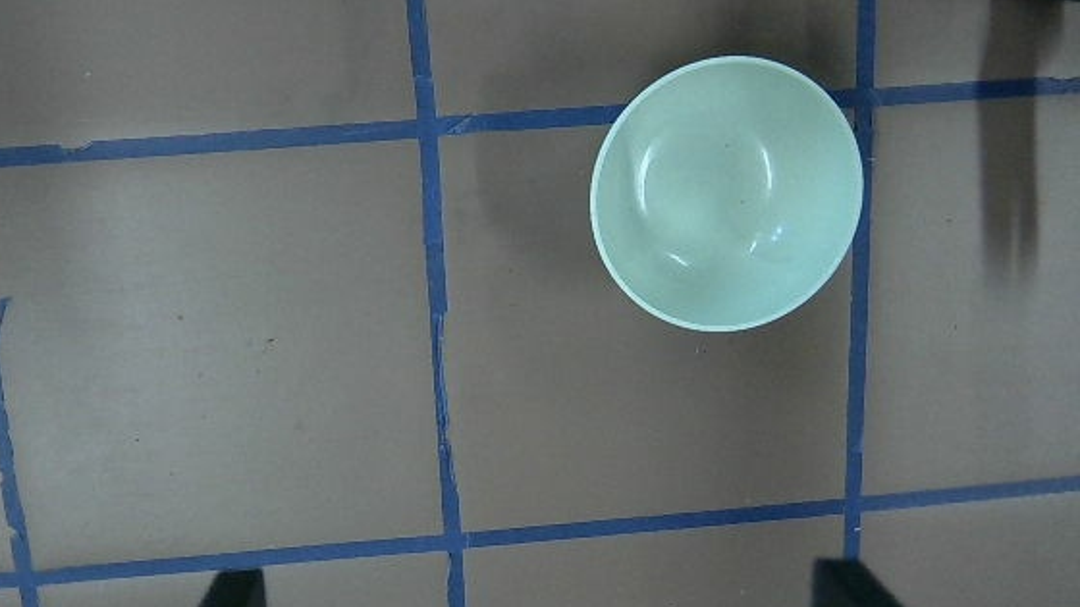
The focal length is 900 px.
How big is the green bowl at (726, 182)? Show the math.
True span: about 13.6 cm
Edges: (627, 293), (826, 94)
Span in the image = sqrt((826 - 627)^2 + (293 - 94)^2) = 281 px
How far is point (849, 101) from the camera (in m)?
0.49
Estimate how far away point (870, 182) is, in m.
0.50
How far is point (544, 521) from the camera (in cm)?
52.5
